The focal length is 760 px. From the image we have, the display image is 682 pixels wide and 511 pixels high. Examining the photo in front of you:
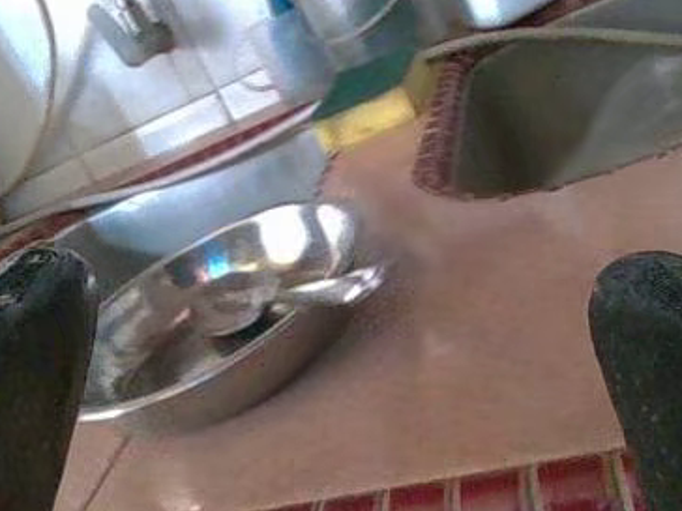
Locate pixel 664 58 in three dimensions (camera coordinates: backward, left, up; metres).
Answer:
(-0.556, -0.232, 0.142)

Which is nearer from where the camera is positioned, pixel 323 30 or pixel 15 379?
pixel 15 379

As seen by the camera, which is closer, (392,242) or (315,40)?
(392,242)

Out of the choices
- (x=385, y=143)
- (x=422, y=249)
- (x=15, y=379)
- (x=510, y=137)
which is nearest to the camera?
(x=15, y=379)

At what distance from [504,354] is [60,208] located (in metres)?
0.647

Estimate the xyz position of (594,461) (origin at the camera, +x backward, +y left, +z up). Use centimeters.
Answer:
(-18.0, -5.8, -4.7)

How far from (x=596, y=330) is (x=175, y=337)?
0.255 meters

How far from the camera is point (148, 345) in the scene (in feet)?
1.105

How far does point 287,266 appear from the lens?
33.7cm

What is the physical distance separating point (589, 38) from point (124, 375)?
41.6cm

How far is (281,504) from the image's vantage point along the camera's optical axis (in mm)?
215

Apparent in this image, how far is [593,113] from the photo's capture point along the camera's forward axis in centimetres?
58.1

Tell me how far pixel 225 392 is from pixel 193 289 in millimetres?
101

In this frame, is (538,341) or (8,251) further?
(8,251)

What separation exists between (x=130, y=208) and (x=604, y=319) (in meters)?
0.680

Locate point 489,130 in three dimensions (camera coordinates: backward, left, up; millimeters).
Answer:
(-557, -108, 92)

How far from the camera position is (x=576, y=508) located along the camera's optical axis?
174 millimetres

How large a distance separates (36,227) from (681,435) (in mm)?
785

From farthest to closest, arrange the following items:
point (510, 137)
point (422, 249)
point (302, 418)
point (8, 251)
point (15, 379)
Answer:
point (8, 251)
point (510, 137)
point (422, 249)
point (302, 418)
point (15, 379)

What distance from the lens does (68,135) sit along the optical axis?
0.813 meters

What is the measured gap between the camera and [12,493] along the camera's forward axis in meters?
0.072

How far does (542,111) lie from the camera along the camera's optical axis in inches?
23.16

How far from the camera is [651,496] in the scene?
9.2cm
